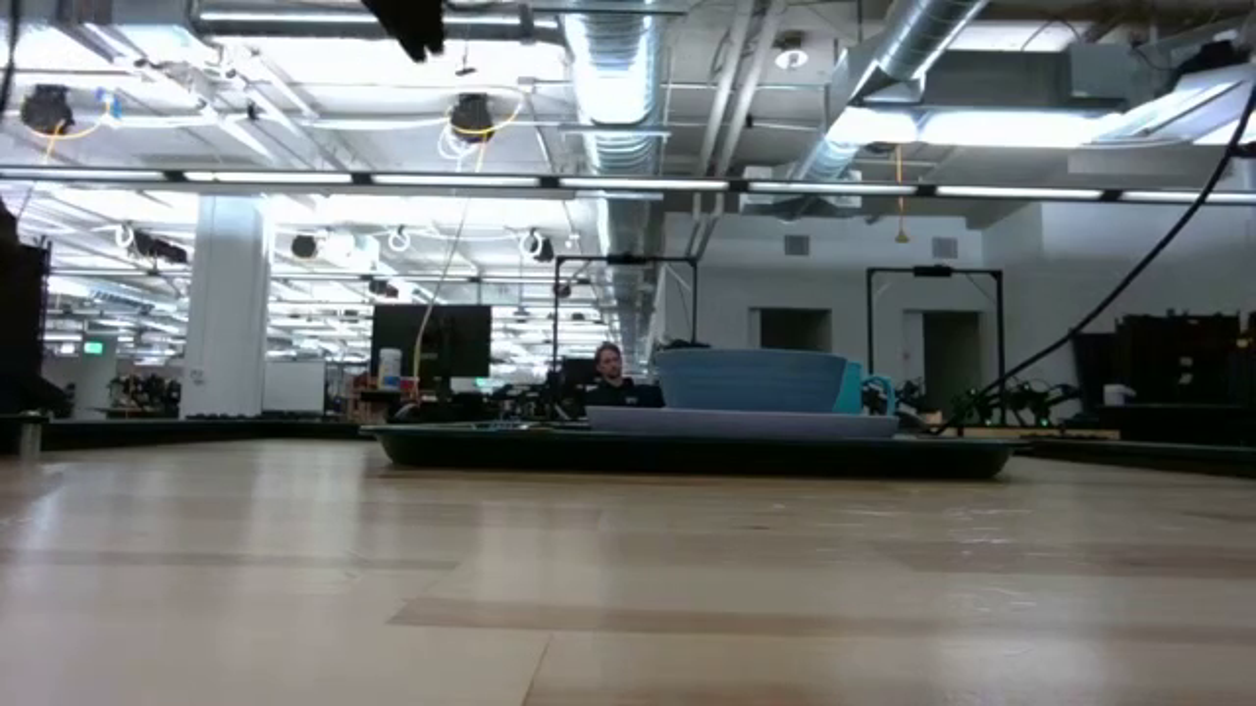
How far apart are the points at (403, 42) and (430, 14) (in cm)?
4.0
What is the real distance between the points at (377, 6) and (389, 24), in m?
0.015
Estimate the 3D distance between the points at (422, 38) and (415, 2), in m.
0.026
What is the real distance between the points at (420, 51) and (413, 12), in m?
0.048
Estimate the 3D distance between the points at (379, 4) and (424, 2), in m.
0.047
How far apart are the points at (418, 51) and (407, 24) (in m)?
0.022
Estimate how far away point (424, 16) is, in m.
0.513
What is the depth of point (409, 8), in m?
0.502
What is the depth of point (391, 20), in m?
0.533
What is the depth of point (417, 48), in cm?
54.9
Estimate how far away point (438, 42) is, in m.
0.529
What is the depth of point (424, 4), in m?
0.510
